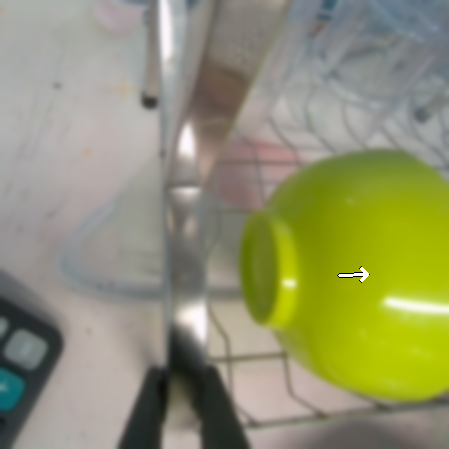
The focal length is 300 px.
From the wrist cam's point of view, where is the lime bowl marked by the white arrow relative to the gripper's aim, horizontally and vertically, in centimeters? Roughly 5.8 cm to the right and 2.9 cm up.
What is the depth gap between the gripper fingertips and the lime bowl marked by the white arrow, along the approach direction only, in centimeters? I'd say 1.1 cm.
